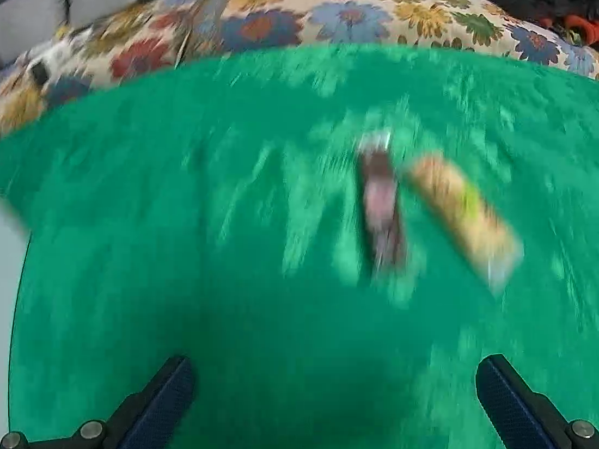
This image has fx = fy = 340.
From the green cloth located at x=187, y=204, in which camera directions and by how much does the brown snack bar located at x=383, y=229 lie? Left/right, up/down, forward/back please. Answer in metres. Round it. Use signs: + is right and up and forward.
(+0.13, -0.02, -0.02)

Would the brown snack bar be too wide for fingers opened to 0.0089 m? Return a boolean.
True

